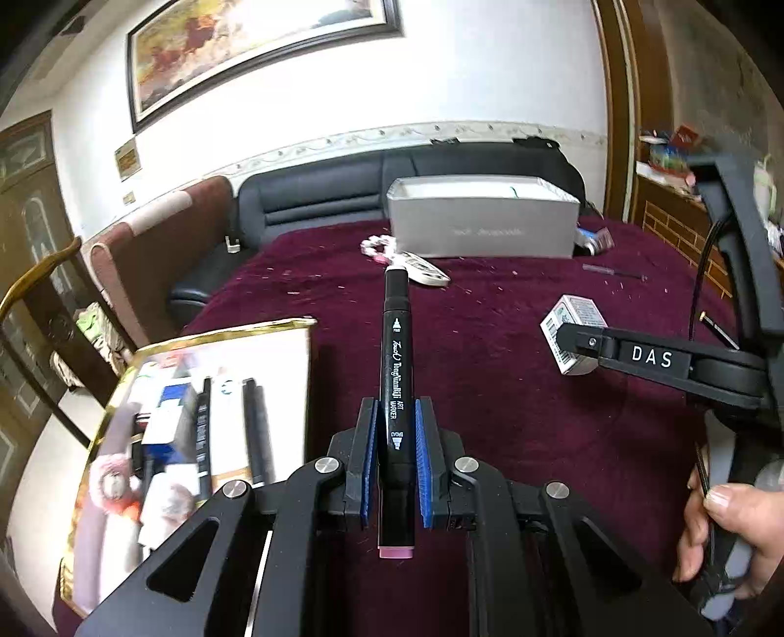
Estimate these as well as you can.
Measure the width of the black art marker at (396,373) from the image. Answer in a sentence.
For the black art marker at (396,373), the width is 1.4 cm.
How far does the black art marker at (396,373) sit from the dark red cloth at (490,392)? Answer in a sentence.
Going straight from the dark red cloth at (490,392) to the black art marker at (396,373) covers 15.2 cm.
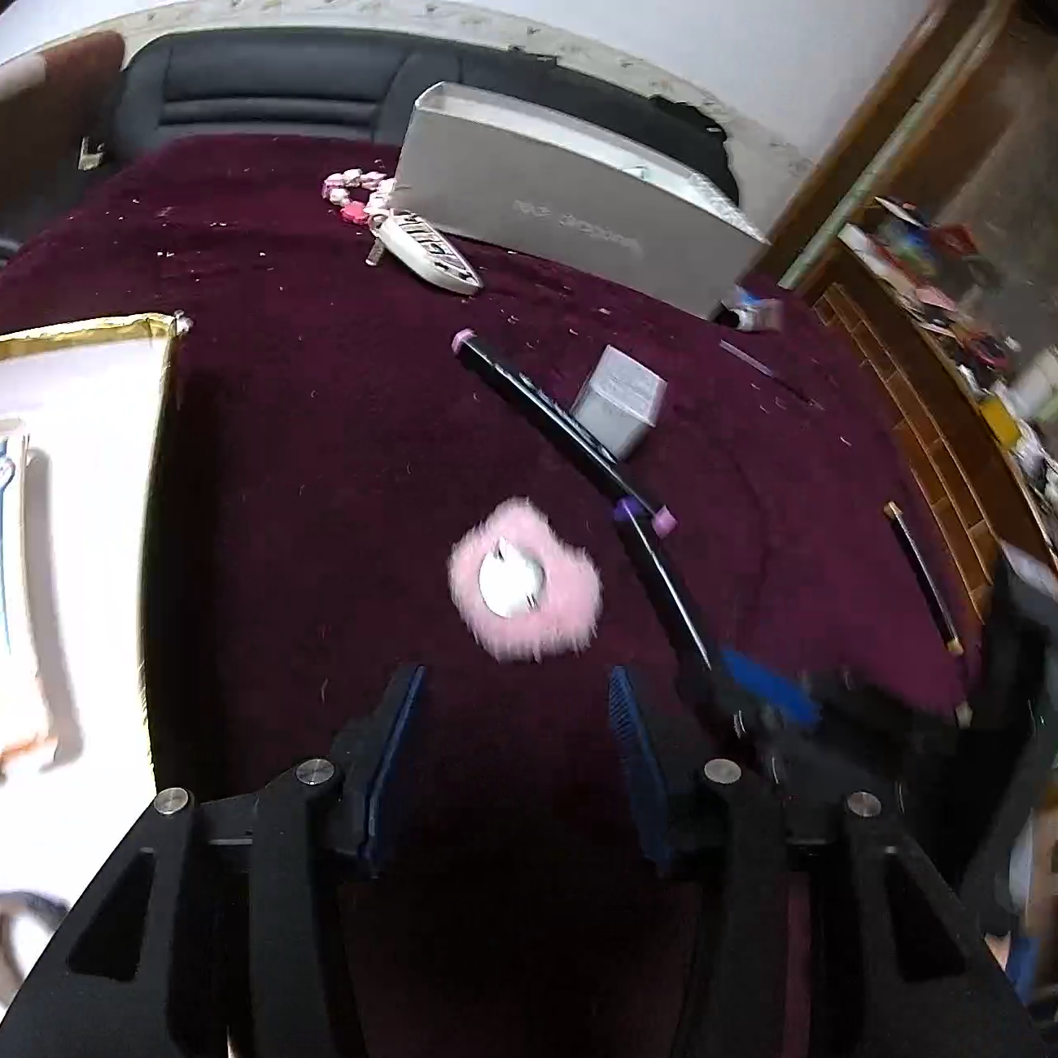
Measure the width of the pink fluffy ball at (526,579) from the image. Answer in a sentence.
For the pink fluffy ball at (526,579), the width is 6.1 cm.
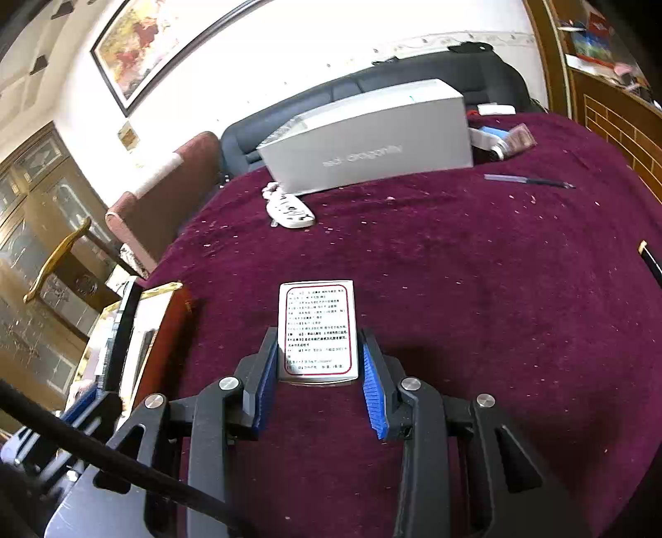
Measure the width of the small box at (317,329) from the image. Tell me briefly.
For the small box at (317,329), the width is 3.5 cm.
